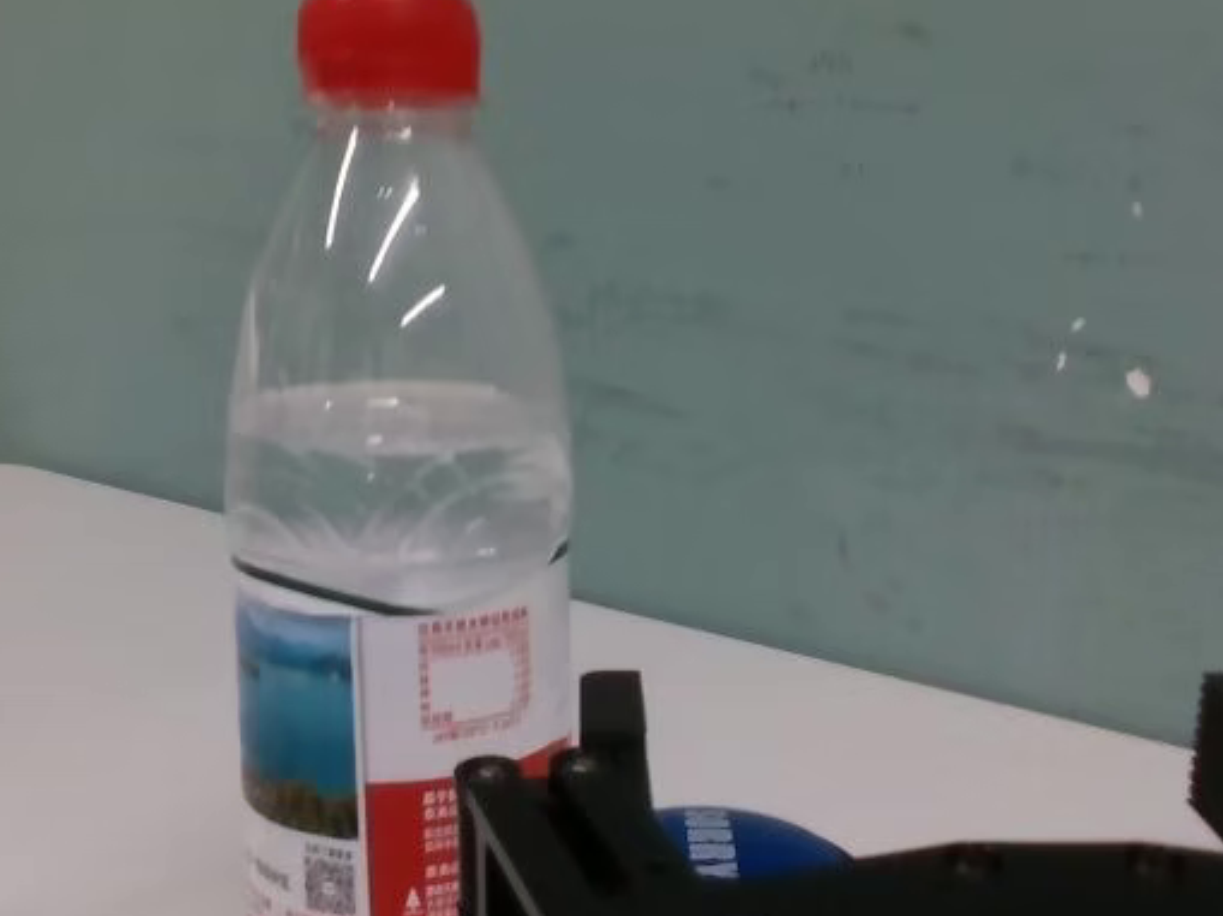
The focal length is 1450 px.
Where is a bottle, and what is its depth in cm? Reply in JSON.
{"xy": [395, 417], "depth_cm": 24.7}
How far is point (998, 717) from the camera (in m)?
0.527
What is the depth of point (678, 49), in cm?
57.8
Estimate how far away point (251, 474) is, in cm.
25.4
